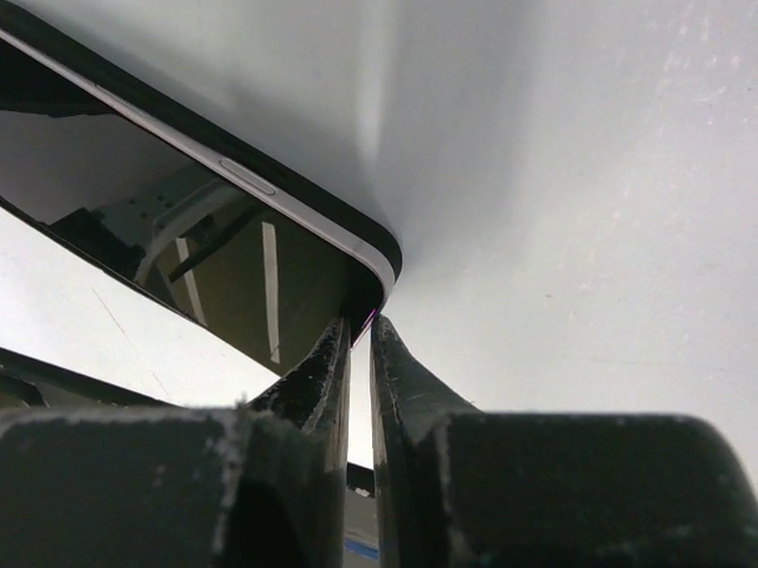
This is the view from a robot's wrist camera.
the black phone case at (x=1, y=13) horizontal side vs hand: left
